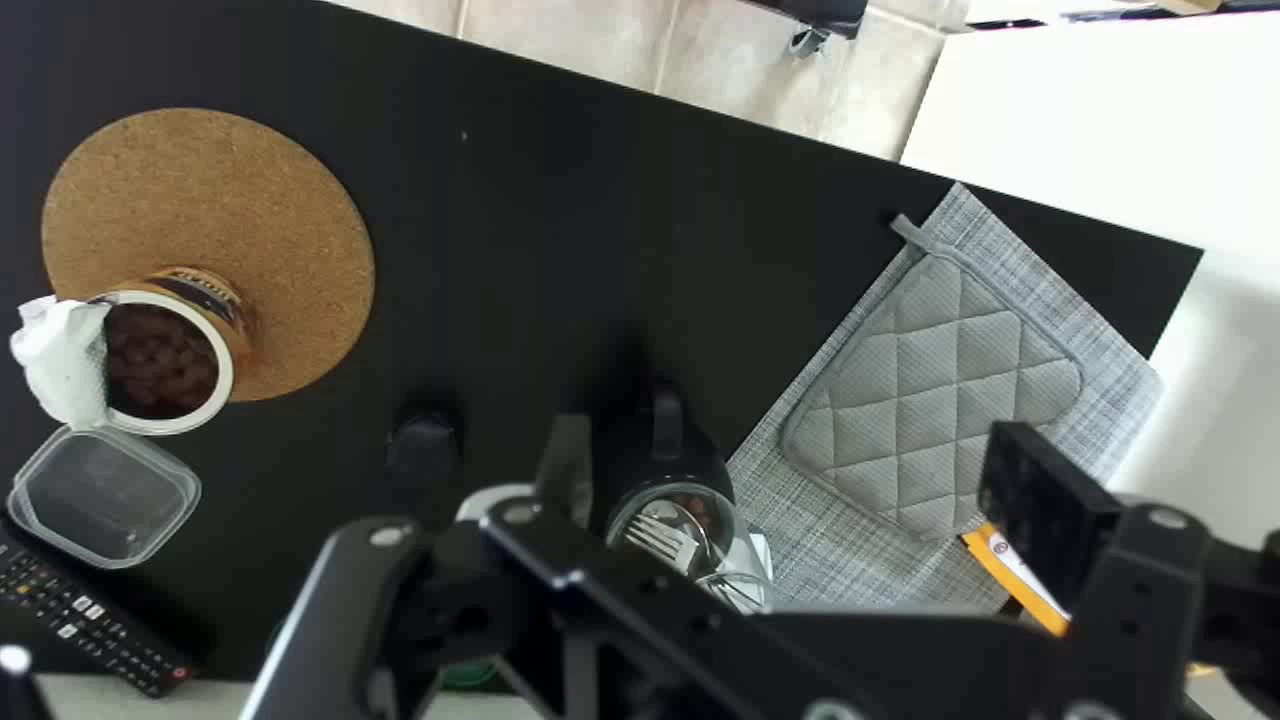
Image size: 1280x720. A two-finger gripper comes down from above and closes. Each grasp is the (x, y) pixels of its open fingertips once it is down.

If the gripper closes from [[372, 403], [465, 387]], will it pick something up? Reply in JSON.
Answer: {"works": false, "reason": "slips"}

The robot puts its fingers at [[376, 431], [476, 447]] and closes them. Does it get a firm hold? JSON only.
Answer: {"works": true}

